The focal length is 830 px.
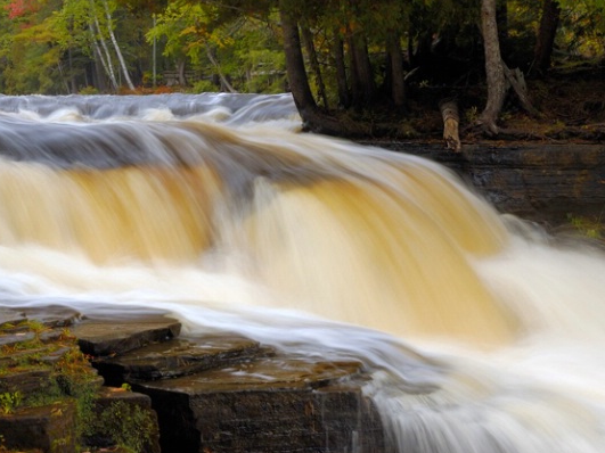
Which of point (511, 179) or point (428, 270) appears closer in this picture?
point (428, 270)

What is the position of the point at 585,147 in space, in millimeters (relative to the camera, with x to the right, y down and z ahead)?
(3752, -1055, 11231)

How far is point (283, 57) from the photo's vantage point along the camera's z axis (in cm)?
2454

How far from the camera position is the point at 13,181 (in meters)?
8.90

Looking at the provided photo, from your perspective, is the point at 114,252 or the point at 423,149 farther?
the point at 423,149

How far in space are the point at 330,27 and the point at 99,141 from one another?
391 centimetres

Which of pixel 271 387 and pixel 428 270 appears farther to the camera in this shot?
pixel 428 270

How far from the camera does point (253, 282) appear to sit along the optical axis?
8438 mm

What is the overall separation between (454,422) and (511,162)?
6.73 metres

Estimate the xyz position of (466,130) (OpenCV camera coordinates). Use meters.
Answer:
(2.41, -1.42, 12.35)

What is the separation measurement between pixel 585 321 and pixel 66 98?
50.0 feet

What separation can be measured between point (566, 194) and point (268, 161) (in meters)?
4.00

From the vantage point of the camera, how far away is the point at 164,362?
5.03 meters

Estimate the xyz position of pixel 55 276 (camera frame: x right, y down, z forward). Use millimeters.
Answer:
(-2226, 447, 7430)

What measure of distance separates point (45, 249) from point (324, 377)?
4.02 meters

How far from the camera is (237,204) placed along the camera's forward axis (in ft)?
31.5

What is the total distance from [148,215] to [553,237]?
17.4 ft

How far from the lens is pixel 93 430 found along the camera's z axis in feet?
14.5

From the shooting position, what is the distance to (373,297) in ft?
27.7

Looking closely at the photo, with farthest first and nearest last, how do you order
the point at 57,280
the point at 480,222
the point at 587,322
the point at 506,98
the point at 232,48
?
the point at 232,48, the point at 506,98, the point at 480,222, the point at 587,322, the point at 57,280

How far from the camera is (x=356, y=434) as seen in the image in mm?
5022

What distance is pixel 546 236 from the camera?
11.0m

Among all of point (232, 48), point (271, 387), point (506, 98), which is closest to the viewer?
point (271, 387)
